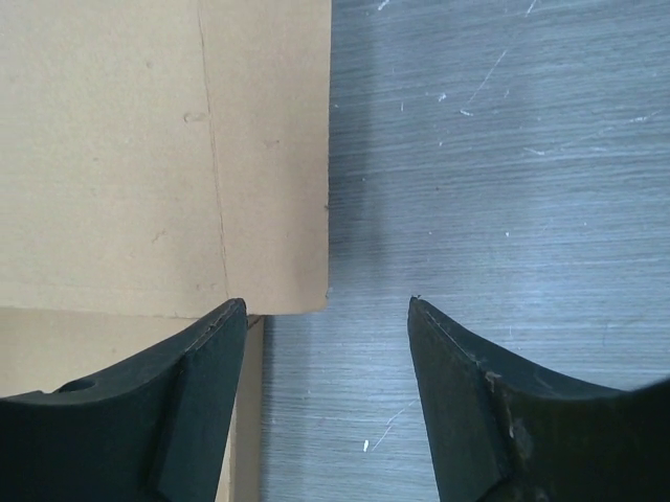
depth reading for point <600, 224>: 9.8 inches.
more remote of point <169, 281> and point <106, 318>: Point <106, 318>.
depth reading for point <458, 360>: 3.6 inches.
distance from point <106, 318> to point <372, 65>: 10.5 inches.
Euclidean distance point <169, 281> to point <242, 456>: 4.9 inches.
point <242, 456> depth (from camera): 10.2 inches.
real distance point <600, 224> to point <458, 360>: 8.4 inches.
